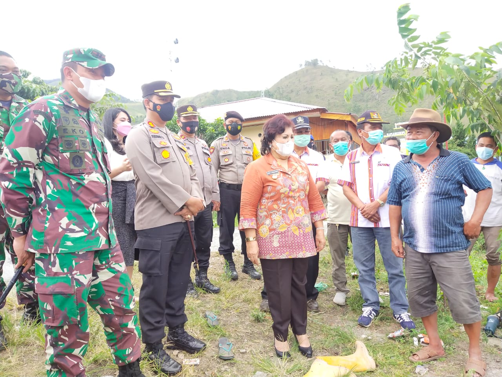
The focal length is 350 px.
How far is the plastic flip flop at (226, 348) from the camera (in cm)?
304.9
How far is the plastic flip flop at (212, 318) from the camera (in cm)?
360.6
